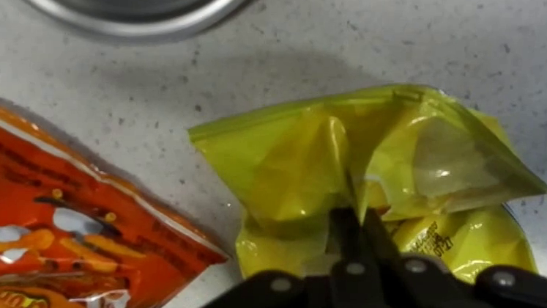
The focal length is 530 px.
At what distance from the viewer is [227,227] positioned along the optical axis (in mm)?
221

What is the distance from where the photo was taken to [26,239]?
0.171 meters

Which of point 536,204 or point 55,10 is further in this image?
point 536,204

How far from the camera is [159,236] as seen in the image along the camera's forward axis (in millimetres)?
199

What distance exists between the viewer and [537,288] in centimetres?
11.5

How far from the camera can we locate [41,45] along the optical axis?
0.191m

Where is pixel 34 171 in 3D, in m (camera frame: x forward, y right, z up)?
(0.184, -0.083, -0.006)

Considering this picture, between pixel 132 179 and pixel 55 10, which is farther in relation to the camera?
pixel 132 179

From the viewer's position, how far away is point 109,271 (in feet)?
0.594

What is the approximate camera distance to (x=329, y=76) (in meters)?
0.194

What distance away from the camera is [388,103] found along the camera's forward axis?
6.52 inches

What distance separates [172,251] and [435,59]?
4.63 inches

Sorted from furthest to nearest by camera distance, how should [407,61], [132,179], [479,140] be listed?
[132,179] → [407,61] → [479,140]

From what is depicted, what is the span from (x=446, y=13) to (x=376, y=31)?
23 millimetres

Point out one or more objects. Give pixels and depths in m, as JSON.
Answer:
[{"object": "yellow bag", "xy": [400, 158], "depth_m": 0.164}]

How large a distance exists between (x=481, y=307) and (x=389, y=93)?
82 mm

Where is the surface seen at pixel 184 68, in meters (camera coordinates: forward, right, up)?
(0.193, -0.032, 0.030)

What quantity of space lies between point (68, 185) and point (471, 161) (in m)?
0.136
